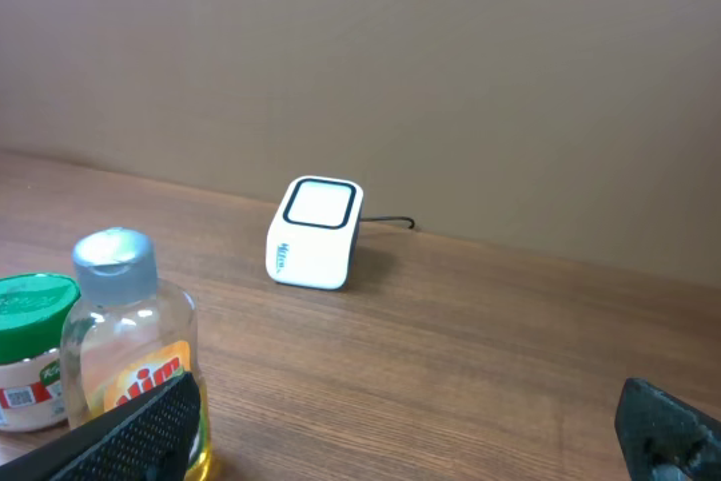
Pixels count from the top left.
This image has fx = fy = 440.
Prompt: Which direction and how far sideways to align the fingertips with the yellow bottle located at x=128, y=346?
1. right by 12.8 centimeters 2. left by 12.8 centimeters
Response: 2. left by 12.8 centimeters

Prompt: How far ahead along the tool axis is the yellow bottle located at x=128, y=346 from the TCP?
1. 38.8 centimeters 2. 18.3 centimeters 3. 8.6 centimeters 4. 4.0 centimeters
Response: 3. 8.6 centimeters

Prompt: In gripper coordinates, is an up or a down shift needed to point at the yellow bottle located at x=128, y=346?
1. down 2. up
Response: 1. down

